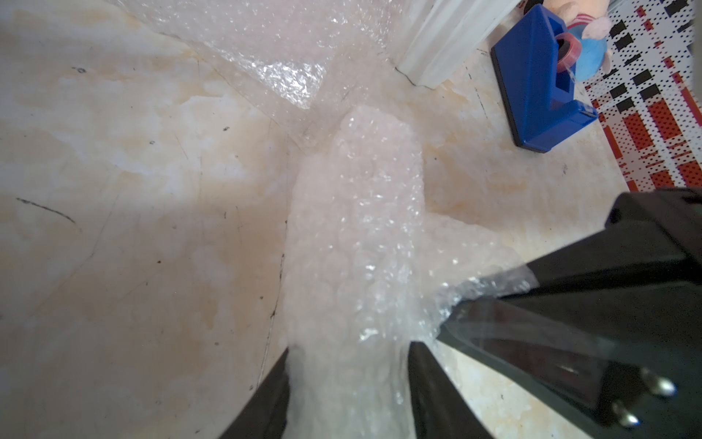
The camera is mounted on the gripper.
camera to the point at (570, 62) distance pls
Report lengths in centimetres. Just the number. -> 28.7
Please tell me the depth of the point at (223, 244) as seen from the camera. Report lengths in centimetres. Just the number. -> 14.4
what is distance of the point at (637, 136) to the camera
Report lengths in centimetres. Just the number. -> 47.2
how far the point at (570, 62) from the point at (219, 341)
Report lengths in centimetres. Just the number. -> 42.9
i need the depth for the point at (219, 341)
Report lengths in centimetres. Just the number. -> 13.2
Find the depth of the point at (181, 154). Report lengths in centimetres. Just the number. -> 14.7
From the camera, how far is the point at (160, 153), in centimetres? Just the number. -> 14.3
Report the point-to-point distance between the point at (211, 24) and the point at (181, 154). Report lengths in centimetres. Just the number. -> 8.3
